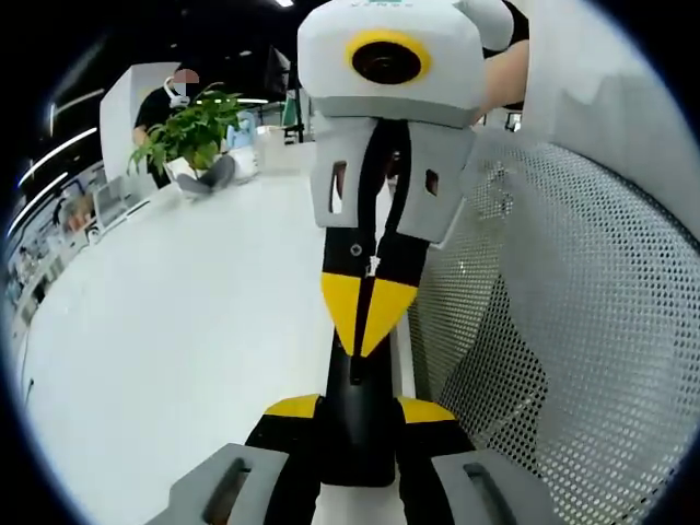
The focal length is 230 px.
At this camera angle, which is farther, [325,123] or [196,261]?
[196,261]

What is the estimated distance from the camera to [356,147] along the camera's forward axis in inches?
3.99

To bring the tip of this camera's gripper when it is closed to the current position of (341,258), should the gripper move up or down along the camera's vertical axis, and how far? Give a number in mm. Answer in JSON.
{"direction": "up", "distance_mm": 63}

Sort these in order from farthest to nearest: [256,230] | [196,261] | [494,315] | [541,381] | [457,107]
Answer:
[256,230]
[196,261]
[494,315]
[541,381]
[457,107]

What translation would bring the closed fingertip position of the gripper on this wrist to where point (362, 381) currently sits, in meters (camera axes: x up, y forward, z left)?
(-0.006, 0.001, -0.003)

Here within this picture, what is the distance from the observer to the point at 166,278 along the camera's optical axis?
21.8cm

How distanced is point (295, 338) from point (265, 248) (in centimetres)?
14.3

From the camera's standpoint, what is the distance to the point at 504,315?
16.7 centimetres

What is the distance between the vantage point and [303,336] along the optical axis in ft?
0.544

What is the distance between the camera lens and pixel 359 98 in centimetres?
7.8

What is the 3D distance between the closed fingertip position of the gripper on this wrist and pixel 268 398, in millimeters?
61

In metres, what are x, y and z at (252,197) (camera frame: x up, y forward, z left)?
(0.177, 0.417, 0.227)

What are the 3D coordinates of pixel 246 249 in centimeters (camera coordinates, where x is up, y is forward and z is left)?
(4.1, 26.0, 14.3)

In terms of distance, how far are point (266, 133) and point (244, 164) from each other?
0.110 metres

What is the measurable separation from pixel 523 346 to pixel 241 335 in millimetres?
223

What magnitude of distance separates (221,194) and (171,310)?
414mm

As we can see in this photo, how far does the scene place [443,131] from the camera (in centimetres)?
9.0

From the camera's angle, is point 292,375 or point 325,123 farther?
point 292,375

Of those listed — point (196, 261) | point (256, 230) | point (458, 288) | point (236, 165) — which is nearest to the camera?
point (458, 288)

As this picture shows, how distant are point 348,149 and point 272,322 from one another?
139 millimetres

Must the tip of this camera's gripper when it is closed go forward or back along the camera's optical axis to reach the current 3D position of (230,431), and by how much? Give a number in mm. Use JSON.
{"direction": "back", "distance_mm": 20}

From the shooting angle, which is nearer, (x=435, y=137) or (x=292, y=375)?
(x=435, y=137)

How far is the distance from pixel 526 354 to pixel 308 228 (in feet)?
0.932

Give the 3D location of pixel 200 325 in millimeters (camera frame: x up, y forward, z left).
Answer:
(-38, 168, 144)

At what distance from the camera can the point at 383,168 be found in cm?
11.7

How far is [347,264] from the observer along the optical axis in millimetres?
119

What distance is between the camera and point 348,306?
0.408 ft
